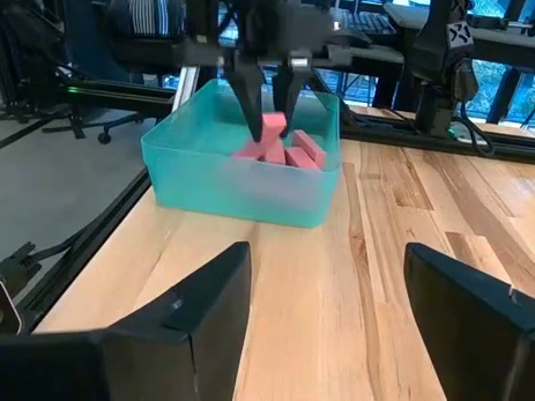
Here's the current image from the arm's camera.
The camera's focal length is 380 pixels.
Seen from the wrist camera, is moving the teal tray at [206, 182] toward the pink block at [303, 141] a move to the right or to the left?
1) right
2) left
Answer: 1
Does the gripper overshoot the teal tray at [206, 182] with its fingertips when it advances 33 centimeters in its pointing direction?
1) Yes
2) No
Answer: 1
